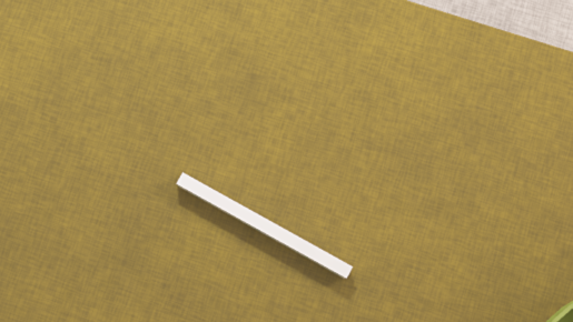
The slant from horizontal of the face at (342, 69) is 0°.
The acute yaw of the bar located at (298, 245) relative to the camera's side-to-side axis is 29°.
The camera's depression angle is 79°.
